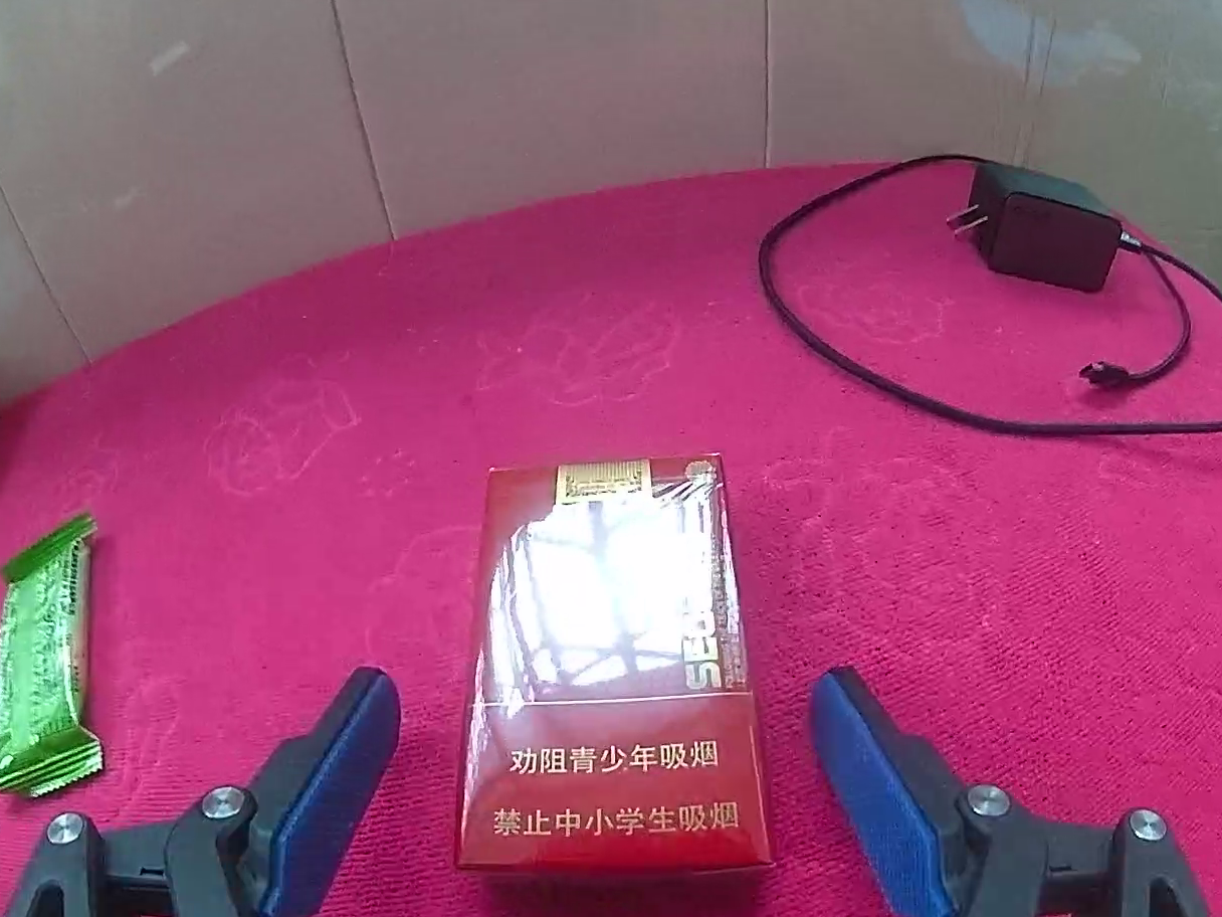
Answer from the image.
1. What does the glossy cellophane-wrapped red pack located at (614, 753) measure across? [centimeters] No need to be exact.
5 cm.
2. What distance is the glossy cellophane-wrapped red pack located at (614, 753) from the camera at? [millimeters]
91 mm.
